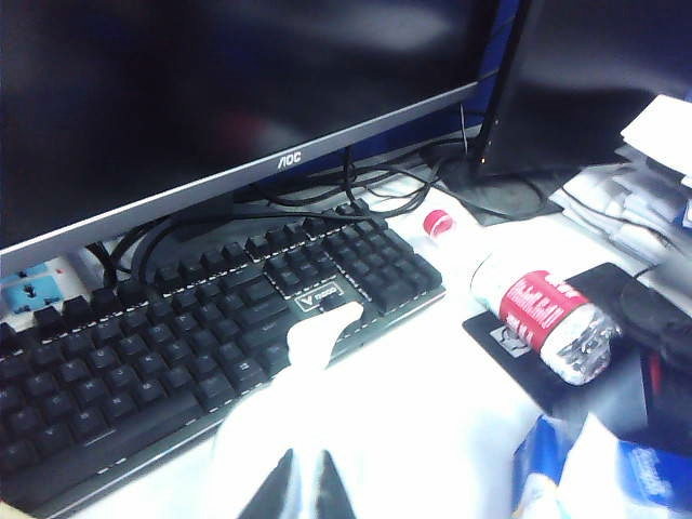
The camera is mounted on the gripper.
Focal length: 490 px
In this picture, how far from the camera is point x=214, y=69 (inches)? 11.6 inches
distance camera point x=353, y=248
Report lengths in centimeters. 45.8 centimeters
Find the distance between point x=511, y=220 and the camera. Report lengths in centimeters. 62.3 centimeters
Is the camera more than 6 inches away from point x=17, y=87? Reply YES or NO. YES
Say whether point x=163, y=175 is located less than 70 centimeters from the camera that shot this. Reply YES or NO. YES
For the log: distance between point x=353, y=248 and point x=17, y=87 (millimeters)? 289 millimeters
